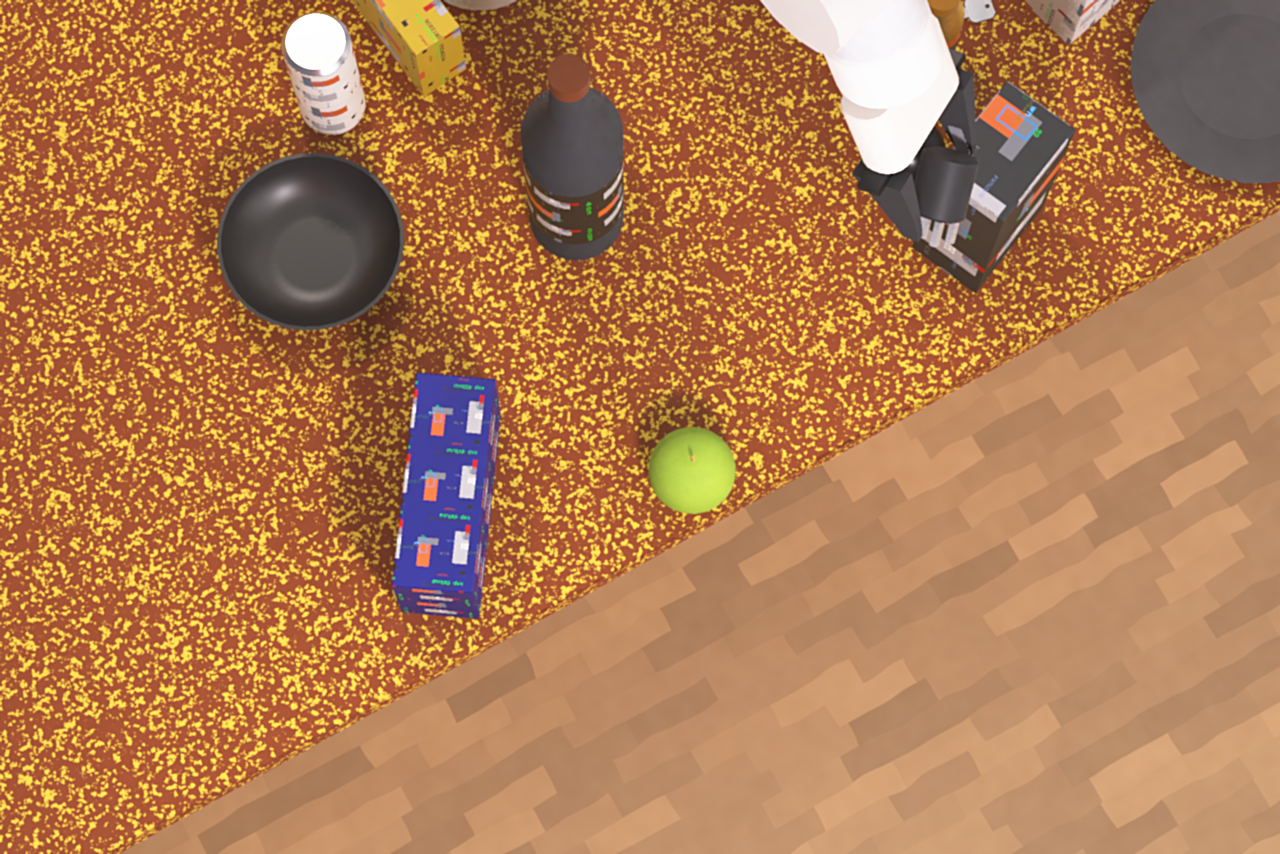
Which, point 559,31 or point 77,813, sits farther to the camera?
point 559,31

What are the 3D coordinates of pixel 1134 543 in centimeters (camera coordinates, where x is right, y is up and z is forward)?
(51.2, -12.1, 293.1)

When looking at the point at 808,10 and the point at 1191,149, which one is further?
the point at 1191,149

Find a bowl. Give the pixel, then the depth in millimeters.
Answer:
[310, 241], 2264 millimeters

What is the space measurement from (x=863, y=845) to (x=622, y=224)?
2.807 feet

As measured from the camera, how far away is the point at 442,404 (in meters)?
2.131

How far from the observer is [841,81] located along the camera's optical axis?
1.756 meters

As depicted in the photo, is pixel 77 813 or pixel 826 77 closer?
pixel 77 813

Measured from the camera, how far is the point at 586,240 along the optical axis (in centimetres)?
222.1

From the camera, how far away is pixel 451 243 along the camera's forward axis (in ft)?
7.443

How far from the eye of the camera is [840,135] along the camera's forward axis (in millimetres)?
2294

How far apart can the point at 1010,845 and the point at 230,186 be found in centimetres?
109.3

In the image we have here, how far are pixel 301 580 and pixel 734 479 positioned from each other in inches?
13.57

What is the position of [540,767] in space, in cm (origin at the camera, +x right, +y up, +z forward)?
(-10.1, -34.5, 286.8)

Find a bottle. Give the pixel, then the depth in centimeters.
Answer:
(573, 164), 207.2 centimeters

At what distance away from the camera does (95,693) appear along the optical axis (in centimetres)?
217.4

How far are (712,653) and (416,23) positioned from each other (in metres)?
0.907

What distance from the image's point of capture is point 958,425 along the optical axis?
2963 mm

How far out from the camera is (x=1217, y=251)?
3013 mm
